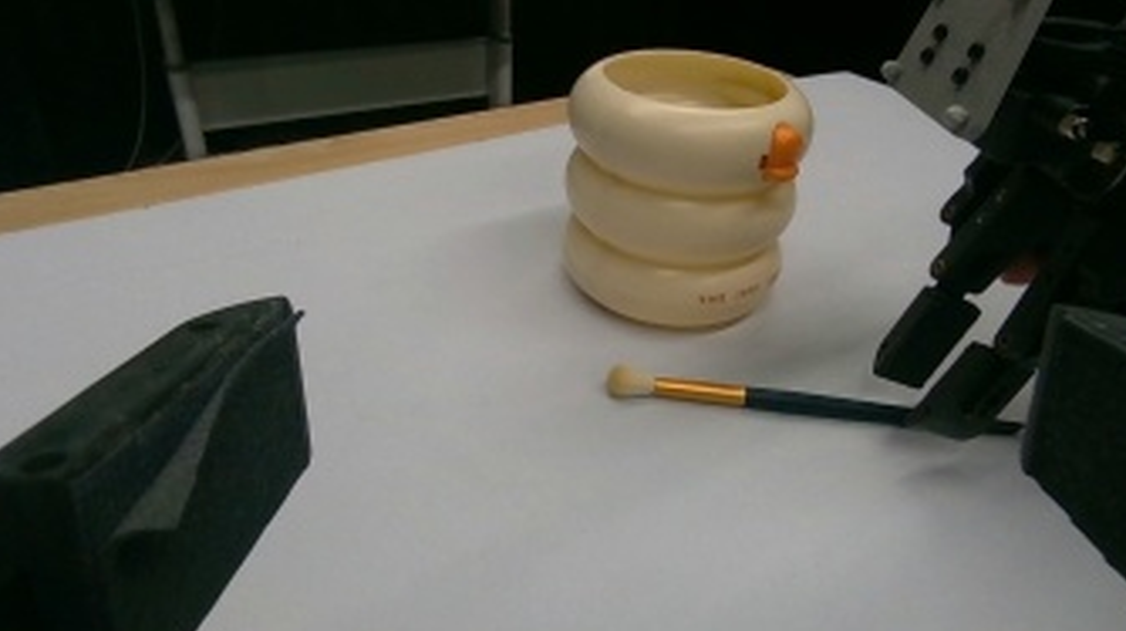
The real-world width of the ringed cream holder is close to 94 mm.
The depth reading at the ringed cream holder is 273 mm.
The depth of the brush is 283 mm.
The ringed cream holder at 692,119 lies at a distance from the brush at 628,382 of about 103 mm.
